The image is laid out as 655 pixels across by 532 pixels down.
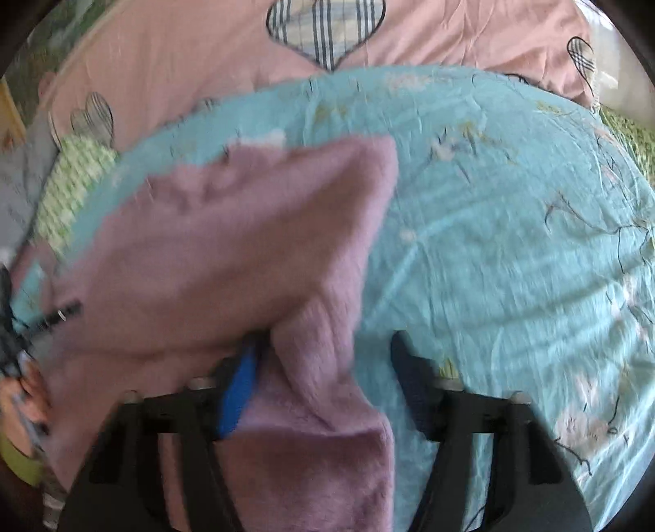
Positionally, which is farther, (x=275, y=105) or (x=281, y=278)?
(x=275, y=105)

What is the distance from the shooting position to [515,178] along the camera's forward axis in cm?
16.1

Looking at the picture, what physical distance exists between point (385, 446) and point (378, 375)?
0.127ft

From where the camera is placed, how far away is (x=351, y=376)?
120 mm

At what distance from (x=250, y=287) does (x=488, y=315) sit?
14.1cm

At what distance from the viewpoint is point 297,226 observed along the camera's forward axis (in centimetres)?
17.1

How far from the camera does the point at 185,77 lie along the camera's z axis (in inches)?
12.41

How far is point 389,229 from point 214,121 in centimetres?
36.4

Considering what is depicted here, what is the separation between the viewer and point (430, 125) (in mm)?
214

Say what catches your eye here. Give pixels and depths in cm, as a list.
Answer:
- teal sheet [512, 254]: 13.3 cm

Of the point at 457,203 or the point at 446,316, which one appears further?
the point at 457,203

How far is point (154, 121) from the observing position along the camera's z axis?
388mm

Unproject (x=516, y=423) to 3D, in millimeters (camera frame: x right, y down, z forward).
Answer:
(58, 47, 49)

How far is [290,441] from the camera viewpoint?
0.105m

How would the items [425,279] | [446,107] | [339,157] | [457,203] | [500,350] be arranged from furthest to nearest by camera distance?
[446,107]
[339,157]
[457,203]
[425,279]
[500,350]

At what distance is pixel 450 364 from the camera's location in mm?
111

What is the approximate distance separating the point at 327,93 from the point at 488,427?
0.386 metres

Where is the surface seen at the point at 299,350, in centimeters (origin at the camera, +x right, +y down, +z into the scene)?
(-1.2, 3.8, 11.4)
